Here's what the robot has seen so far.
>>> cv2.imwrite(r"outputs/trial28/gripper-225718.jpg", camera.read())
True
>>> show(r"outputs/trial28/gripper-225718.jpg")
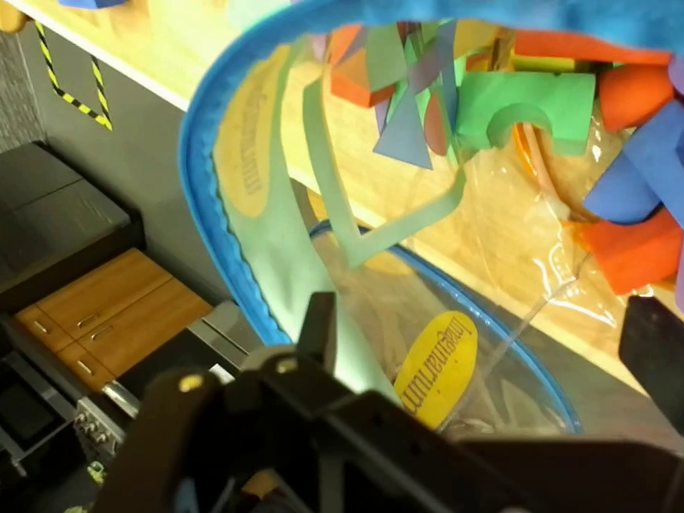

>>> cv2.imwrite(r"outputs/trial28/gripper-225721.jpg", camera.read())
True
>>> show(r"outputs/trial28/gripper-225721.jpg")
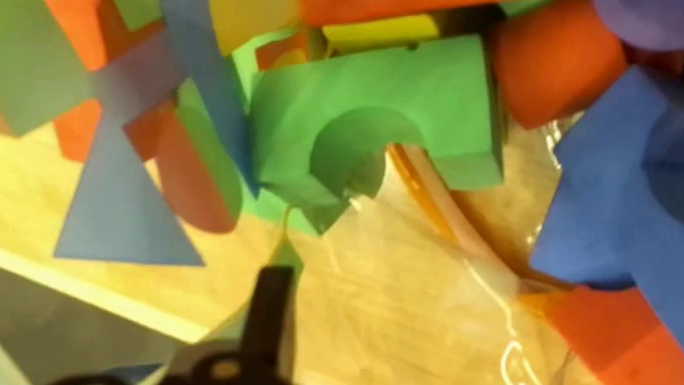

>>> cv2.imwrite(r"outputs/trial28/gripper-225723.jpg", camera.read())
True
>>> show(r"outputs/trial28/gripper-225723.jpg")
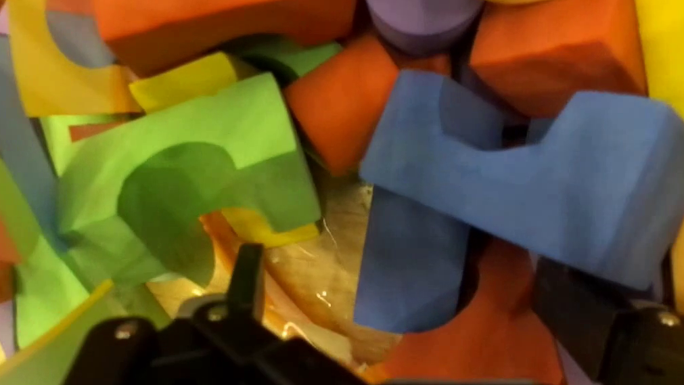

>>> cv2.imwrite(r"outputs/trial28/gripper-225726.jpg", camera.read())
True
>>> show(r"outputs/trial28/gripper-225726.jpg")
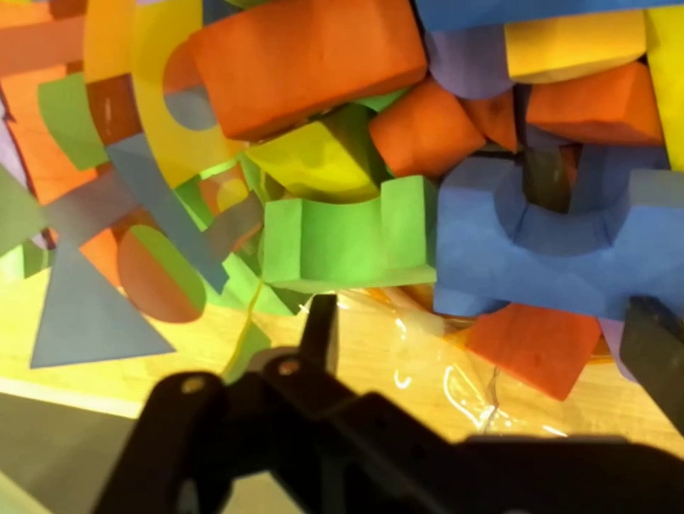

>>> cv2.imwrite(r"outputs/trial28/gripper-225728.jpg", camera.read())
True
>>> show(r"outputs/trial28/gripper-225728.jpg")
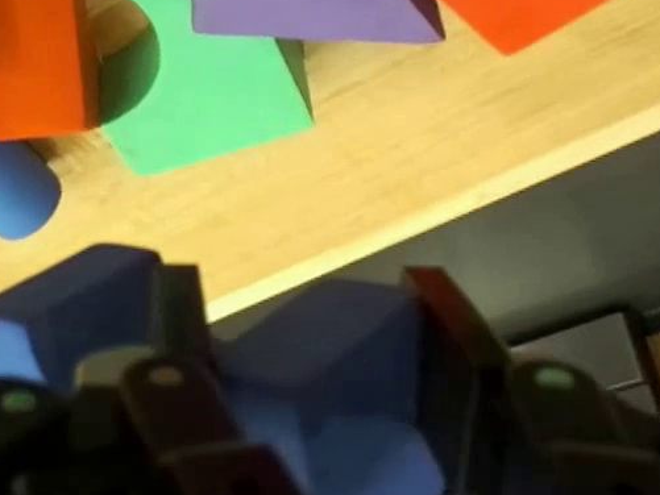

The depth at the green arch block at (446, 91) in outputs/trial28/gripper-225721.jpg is 0.7 ft.
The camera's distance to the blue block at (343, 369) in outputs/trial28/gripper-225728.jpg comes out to 0.5 ft.
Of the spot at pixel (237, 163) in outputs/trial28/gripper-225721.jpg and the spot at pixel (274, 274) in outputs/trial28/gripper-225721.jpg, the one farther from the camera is the spot at pixel (237, 163) in outputs/trial28/gripper-225721.jpg.
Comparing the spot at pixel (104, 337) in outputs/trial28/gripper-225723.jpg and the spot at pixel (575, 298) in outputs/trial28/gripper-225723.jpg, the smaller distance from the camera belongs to the spot at pixel (104, 337) in outputs/trial28/gripper-225723.jpg.
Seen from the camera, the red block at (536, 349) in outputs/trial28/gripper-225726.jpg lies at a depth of 0.7 ft.
